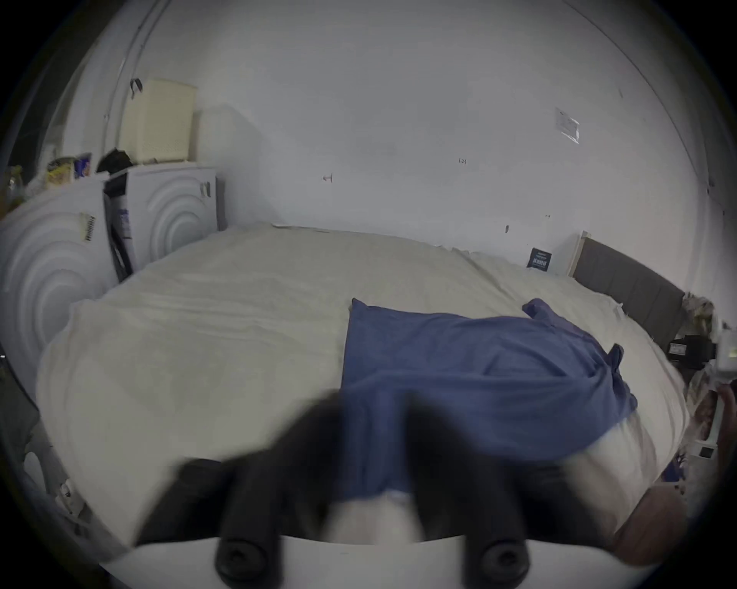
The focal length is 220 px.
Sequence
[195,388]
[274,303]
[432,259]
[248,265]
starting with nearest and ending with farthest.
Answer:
[195,388] < [274,303] < [248,265] < [432,259]

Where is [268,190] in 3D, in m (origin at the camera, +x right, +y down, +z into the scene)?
(-0.533, -0.561, 1.002)

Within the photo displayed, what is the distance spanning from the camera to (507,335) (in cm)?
39.1

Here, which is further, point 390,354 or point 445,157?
point 445,157

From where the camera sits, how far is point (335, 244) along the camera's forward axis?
0.767 meters

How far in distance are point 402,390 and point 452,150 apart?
1.083 m

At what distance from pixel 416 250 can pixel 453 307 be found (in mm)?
432

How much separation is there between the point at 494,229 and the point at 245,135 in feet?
4.757

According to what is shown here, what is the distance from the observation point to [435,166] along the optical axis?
35.81 inches

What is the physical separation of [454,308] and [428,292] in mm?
76

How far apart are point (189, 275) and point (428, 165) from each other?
1.050 meters

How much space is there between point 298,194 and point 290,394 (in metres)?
1.042

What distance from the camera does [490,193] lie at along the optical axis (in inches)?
36.88

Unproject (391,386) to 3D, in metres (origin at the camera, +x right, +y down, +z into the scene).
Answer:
(0.029, 0.116, 0.262)

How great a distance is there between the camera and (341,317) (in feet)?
1.252

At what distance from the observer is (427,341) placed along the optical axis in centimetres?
35.4

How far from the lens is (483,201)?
963mm

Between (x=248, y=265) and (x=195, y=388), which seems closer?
(x=195, y=388)

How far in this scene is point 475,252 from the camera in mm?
977

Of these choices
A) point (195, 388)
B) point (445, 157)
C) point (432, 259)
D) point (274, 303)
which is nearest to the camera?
point (195, 388)

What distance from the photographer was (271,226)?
93.4cm

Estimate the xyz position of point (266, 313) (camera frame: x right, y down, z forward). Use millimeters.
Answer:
(-178, 32, 355)

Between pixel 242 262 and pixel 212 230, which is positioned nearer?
pixel 242 262
